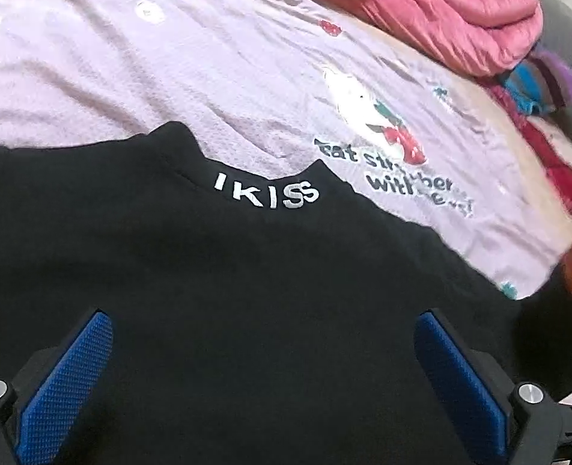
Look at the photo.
which one closer to camera, the lilac sheet near (117, 70) or the black sweatshirt near (201, 311)?
black sweatshirt
What's the as-the-crow-flies distance from the black sweatshirt near (201, 311) to the lilac sheet near (117, 70)? I need it in cm. Round it. Just the number.
20
how far between pixel (377, 79) and pixel (141, 346)
I need it in cm. Round it. Just the number.
51
Work out how far pixel (377, 79) is from the camera's viewpoint. I need it in cm. Round it. Just the number.
52
What depth would a depth sensor at the camera report for pixel (203, 28)? I need it in cm. Round it. Just the number.
35
